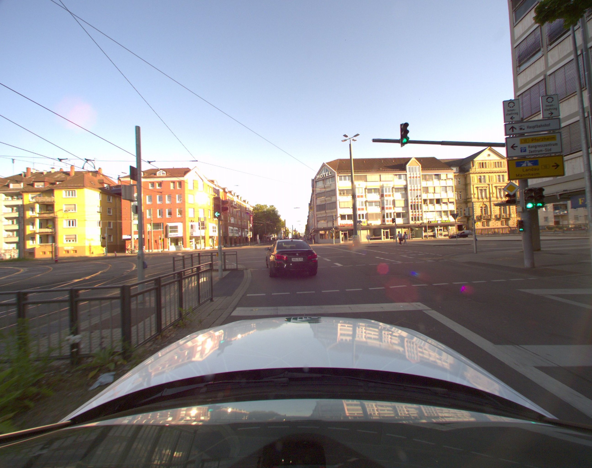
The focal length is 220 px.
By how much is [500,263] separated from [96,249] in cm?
6964

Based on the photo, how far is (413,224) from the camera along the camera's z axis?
51.9 meters

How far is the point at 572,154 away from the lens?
1135 centimetres

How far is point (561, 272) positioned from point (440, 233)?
51800 mm

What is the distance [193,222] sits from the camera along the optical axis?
173ft

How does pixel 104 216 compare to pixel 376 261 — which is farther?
pixel 104 216

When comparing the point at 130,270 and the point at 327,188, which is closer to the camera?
the point at 130,270

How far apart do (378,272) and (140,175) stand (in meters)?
8.67

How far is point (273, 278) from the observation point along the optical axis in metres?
8.16

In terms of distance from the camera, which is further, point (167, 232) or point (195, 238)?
point (195, 238)

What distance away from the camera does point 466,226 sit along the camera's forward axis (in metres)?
55.5

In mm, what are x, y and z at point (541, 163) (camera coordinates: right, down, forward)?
(9657, -2741, 8873)

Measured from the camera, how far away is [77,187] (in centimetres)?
4804

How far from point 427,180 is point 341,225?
78.7 ft

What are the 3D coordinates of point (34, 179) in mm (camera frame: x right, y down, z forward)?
(-65601, -12996, 54758)

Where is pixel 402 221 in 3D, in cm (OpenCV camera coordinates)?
(2458, -264, 5310)

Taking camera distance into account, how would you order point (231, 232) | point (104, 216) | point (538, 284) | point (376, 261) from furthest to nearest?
1. point (231, 232)
2. point (104, 216)
3. point (376, 261)
4. point (538, 284)

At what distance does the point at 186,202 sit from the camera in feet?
169

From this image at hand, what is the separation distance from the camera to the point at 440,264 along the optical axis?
10.7 m

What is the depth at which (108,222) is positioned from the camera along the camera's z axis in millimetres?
55388

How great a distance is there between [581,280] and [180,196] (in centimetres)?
6182

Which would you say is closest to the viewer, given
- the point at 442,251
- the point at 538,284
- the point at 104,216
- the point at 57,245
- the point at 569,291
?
the point at 569,291

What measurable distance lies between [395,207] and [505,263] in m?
45.8
